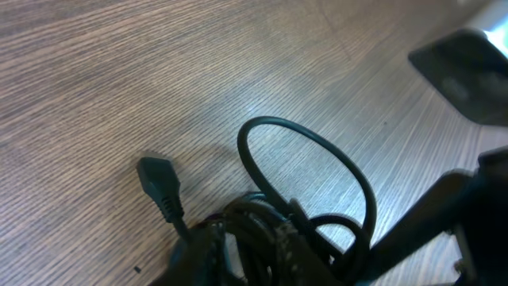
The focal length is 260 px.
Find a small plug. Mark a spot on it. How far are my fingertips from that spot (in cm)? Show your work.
Where the fingertips would meet: at (251, 235), depth ~ 9.5 cm
Small plug: at (155, 171), depth ~ 15.0 cm
Forward = object depth - fingertip depth = 15.0 - 9.5 = 5.5 cm
Right of the fingertips ~ -5.6 cm
Down from the fingertips ~ -1.8 cm
Straight-line distance = sqrt(forward**2 + right**2 + down**2) = sqrt(5.5**2 + (-5.6)**2 + (-1.8)**2) = 8.1 cm
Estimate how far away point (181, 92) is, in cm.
18.9
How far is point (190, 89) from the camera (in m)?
0.193
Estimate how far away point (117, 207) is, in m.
0.151
